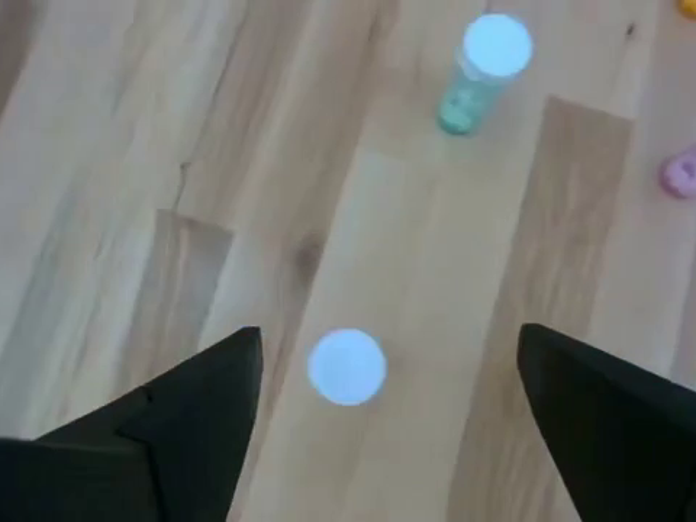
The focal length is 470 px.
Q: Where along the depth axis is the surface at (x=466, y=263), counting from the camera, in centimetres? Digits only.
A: 23.1
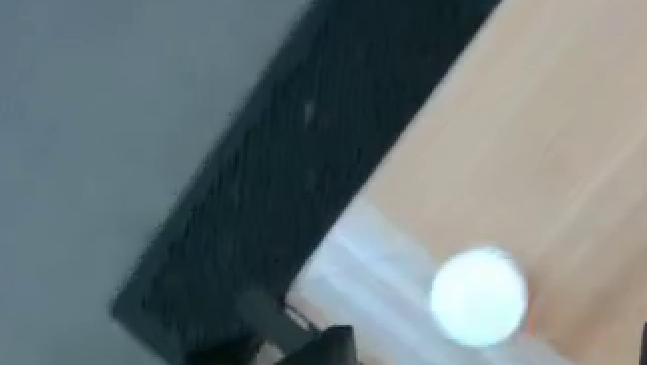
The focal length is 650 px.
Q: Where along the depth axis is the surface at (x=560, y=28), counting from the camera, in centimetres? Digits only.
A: 23.2
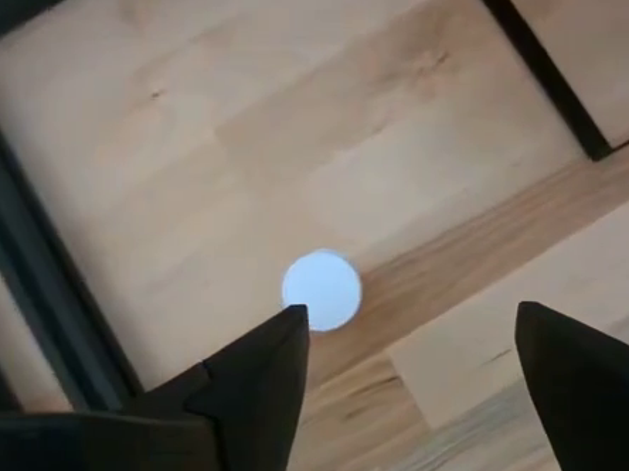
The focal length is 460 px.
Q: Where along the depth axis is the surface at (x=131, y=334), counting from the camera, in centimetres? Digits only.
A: 22.8
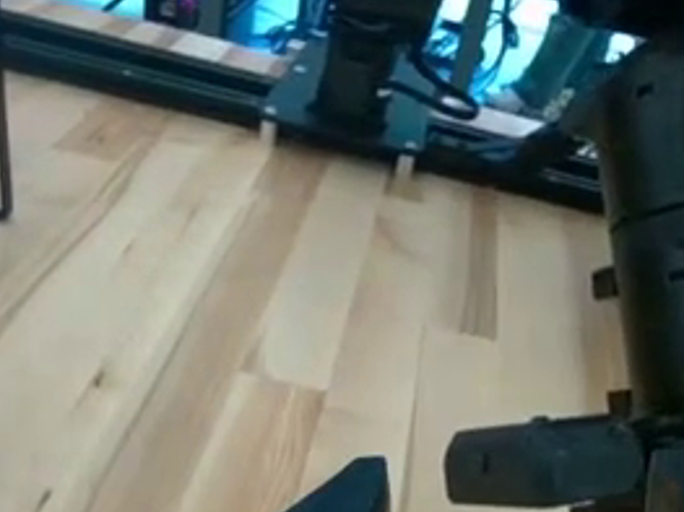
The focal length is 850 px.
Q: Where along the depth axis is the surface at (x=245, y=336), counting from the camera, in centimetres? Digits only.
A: 45.0
